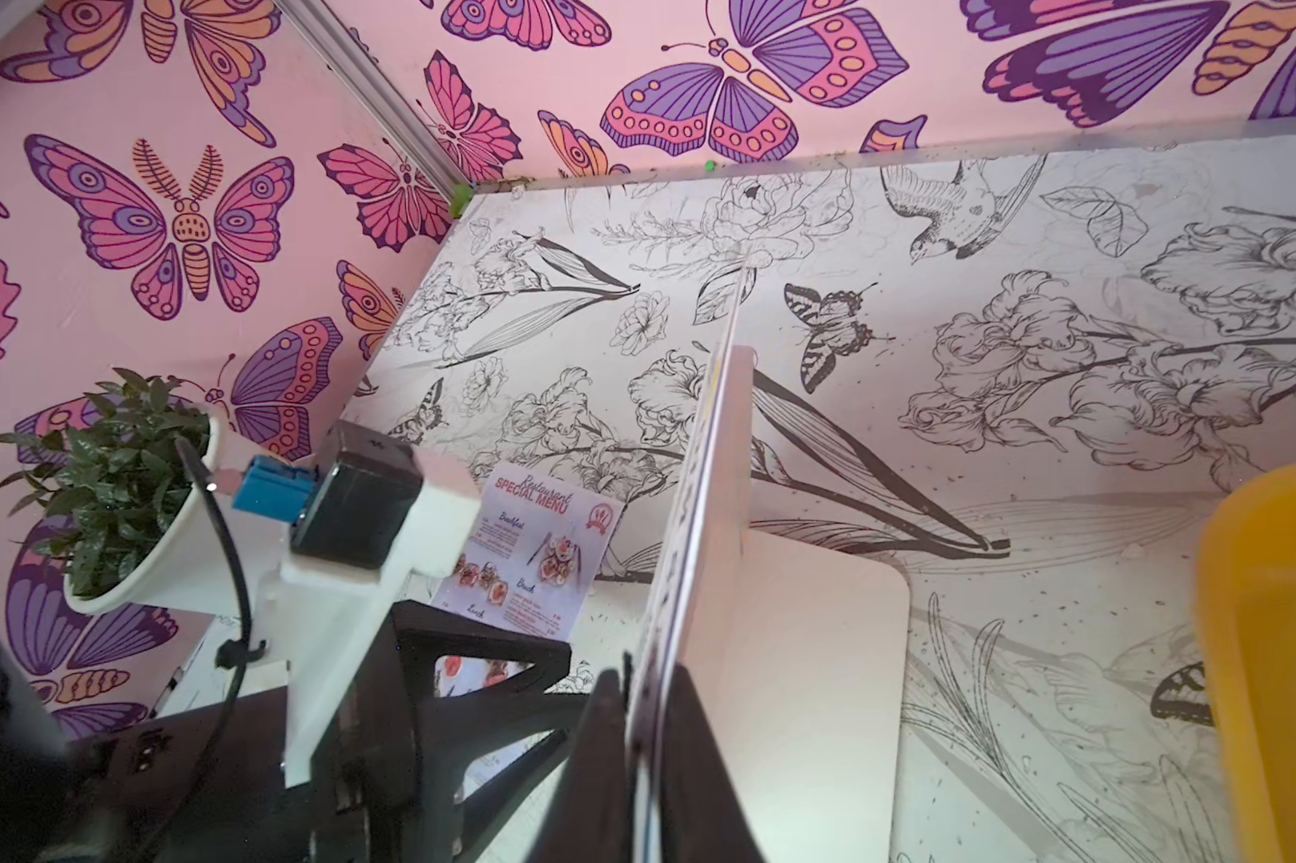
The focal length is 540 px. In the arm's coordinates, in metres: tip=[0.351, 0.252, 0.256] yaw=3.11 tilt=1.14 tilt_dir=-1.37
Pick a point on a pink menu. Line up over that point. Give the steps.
Pink menu: pixel (541, 540)
Going straight down, the gripper lands at: (851, 772)
Offset right in the picture ≈ -0.203 m
Offset up in the picture ≈ 0.144 m
Picture right, in the arm's axes = (cos(yaw), sin(yaw)) = (cos(3.11), sin(3.11)) = (-1.000, 0.032)
Picture up, in the arm's axes = (-sin(yaw), cos(yaw)) = (-0.032, -1.000)
Move = offset right × picture right + offset up × picture up = -0.203 × (-1.000, 0.032) + 0.144 × (-0.032, -1.000) = (0.198, -0.150) m
New position = tip + move = (0.351, 0.252) + (0.198, -0.150) = (0.549, 0.102) m
Length of the move = √(0.198² + (-0.150)²) = 0.248 m
Already lined up (within 0.02 m)? 0.248 ≥ 0.02, so no
